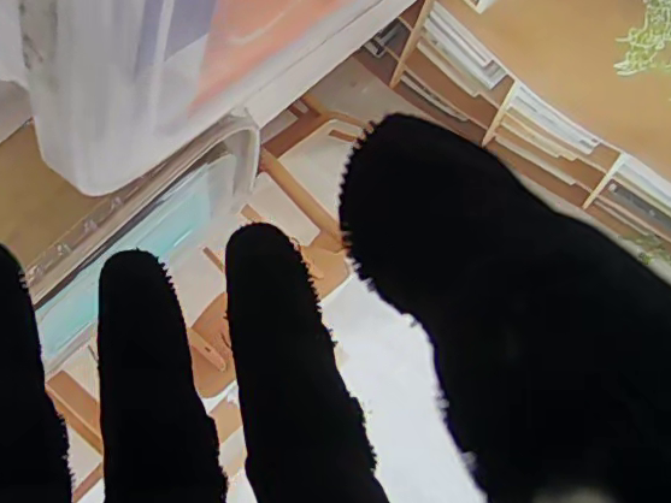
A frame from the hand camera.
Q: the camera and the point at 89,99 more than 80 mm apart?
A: Yep
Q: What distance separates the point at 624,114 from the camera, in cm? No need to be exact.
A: Roughly 77 cm
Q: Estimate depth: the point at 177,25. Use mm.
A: Roughly 130 mm
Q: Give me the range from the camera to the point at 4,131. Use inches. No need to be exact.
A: Roughly 9 in
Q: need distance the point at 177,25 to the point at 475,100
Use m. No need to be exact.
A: Roughly 0.65 m
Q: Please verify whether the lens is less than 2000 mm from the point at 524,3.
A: Yep
